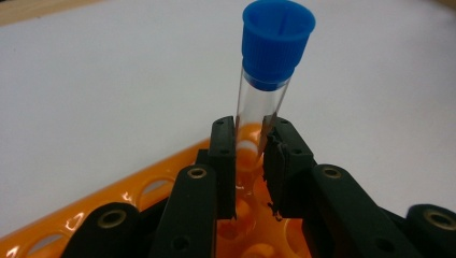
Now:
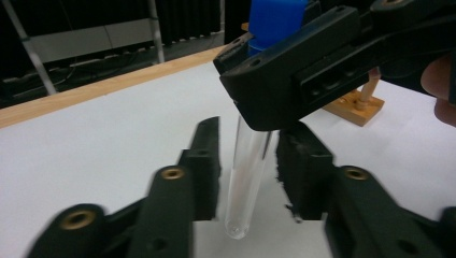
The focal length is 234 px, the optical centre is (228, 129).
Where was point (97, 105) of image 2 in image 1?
out of view
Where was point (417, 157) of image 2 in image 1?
out of view
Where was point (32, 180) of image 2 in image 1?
[156, 56]
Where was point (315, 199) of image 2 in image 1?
on the gripper
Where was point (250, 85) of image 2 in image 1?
moved
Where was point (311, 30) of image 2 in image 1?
moved
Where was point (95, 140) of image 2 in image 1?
[206, 23]
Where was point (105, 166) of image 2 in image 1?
[227, 51]
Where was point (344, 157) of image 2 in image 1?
out of view
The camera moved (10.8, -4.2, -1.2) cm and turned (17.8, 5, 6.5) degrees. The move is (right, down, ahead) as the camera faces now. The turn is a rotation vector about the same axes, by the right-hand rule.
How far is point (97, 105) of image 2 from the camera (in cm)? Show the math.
Same point in image 1: out of view, so can't triangulate
Depth by eye ≈ 34.7 cm
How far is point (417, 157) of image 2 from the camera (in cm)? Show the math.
Same point in image 1: out of view, so can't triangulate
Depth by eye ≈ 27.5 cm
